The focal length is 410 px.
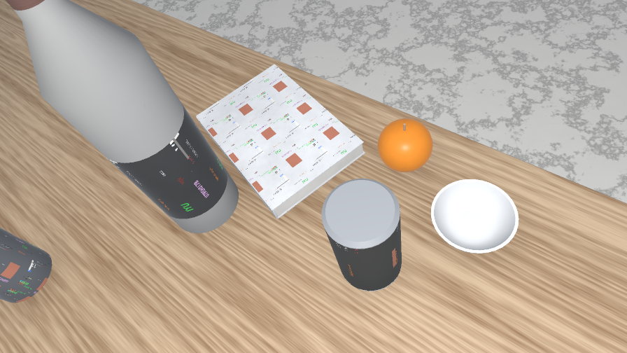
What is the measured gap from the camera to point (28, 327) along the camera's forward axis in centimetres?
48.0

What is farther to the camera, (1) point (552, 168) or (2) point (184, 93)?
(1) point (552, 168)

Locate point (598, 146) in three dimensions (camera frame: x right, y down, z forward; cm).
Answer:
(86.3, -9.0, 124.5)

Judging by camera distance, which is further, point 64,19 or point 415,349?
point 415,349

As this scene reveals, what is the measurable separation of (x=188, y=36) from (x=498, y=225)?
0.588 metres

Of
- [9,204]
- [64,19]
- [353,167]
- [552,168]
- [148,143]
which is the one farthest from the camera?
[552,168]

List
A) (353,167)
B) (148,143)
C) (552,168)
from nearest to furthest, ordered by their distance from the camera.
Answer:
(148,143), (353,167), (552,168)

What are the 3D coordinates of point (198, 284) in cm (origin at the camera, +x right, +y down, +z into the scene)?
(-13.1, 12.3, 46.8)

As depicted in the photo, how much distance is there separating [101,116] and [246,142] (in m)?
0.227

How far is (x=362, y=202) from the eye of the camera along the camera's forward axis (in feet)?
1.134

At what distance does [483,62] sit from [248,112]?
122.8 cm

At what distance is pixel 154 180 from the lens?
402 mm

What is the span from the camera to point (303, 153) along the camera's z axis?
509mm

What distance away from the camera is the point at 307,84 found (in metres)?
0.606

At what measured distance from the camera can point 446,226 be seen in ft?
1.450

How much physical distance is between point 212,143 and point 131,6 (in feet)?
1.414

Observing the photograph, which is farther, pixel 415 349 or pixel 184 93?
pixel 184 93

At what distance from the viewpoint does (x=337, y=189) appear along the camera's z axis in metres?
0.357

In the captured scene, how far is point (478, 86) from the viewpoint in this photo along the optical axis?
1456mm

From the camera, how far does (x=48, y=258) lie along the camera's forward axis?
20.23 inches

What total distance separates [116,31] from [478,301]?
0.401m

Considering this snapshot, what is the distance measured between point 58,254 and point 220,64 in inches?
14.22

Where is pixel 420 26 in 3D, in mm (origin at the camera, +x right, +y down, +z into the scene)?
(435, -612, 1678)
